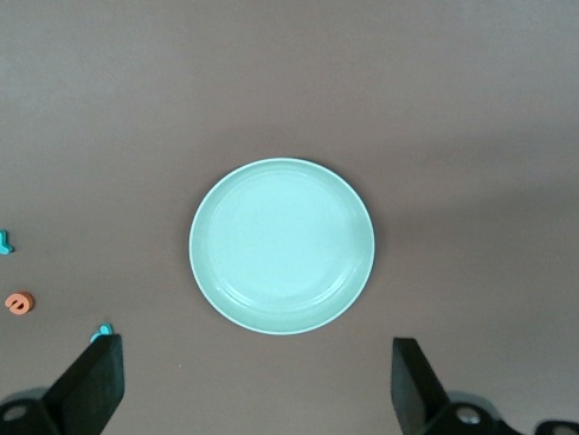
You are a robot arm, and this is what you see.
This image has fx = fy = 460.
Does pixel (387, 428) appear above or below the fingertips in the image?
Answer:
Below.
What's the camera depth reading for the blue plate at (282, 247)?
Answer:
51.2 centimetres.
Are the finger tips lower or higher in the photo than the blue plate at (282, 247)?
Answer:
Lower.
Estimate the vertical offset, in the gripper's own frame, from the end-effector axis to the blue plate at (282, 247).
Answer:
Down 5.4 centimetres.
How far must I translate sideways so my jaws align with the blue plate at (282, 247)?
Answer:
Right 0.4 centimetres.
